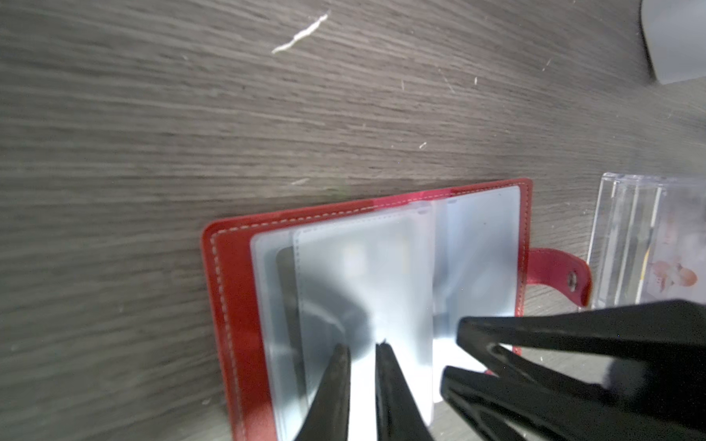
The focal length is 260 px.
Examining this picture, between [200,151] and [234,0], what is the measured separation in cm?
4.1

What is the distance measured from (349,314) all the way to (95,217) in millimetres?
79

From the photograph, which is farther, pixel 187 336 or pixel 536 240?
pixel 536 240

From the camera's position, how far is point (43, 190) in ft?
0.206

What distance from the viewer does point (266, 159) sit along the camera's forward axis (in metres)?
0.084

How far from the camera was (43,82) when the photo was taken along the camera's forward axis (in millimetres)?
60

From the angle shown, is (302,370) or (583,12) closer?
(302,370)

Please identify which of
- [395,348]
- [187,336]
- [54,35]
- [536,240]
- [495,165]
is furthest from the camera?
[536,240]

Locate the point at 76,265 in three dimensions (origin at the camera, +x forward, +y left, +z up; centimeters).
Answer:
(6.8, 7.0, -1.1)

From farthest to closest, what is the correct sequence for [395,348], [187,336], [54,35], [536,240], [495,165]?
[536,240] > [495,165] > [395,348] > [187,336] > [54,35]

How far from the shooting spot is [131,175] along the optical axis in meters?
0.070

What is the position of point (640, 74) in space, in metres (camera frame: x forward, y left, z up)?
(0.198, -0.220, 0.105)

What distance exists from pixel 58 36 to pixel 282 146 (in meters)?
0.054

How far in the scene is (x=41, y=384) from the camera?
68 millimetres

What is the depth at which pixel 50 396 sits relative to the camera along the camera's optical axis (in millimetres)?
69

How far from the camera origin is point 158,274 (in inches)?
2.99

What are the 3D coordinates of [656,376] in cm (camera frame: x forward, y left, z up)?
(8.0, -9.2, -4.4)

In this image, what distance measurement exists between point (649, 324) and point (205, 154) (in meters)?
0.140

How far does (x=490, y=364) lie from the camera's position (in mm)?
109

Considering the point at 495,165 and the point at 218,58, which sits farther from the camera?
the point at 495,165

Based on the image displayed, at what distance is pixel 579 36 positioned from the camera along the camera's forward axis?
15.4 cm

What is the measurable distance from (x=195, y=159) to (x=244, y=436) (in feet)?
0.288

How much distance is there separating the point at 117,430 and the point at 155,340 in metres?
0.025
